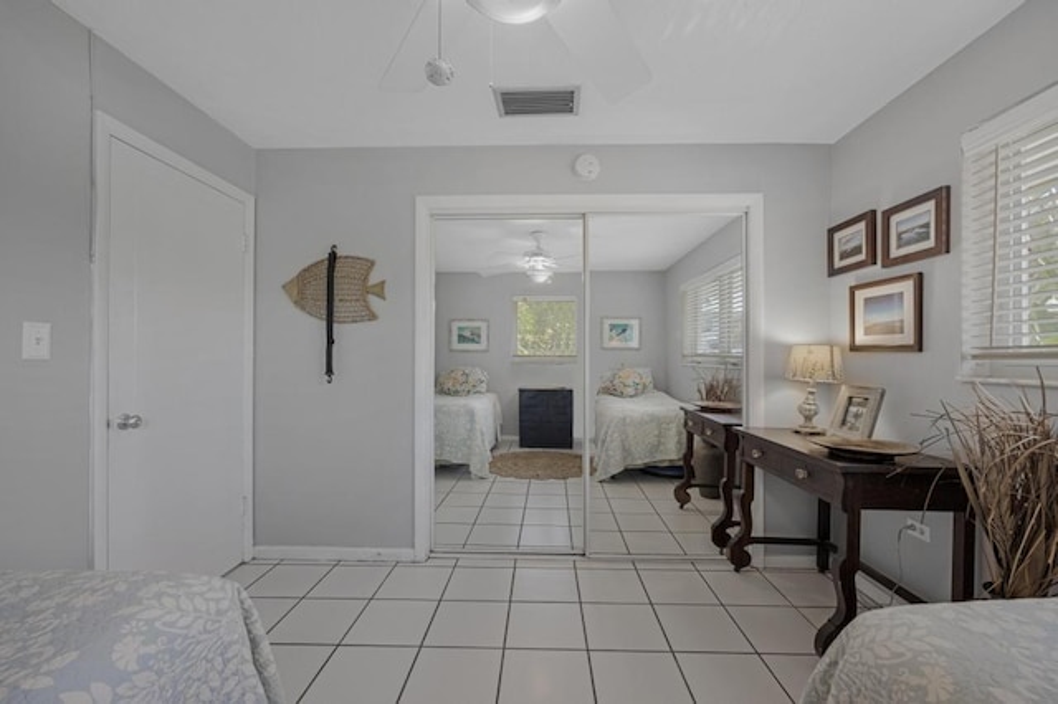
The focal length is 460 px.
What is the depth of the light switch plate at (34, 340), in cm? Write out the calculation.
Opposite edges: (36, 321), (36, 360)
Physical span ≈ 12.8 cm
Span in pixels = 360 − 321 = 39 px
Depth = focal length × physical span / span in pixels = 460 × 12.8 / 39 = 151.0 cm
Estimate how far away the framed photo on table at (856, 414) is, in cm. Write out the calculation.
Opposite edges: (863, 385), (848, 437)
Physical span ≈ 26.6 cm
Span in pixels = √((863 − 848)² + (437 − 385)²) = 54 px
Depth = focal length × physical span / span in pixels = 460 × 26.6 / 54 = 226.6 cm
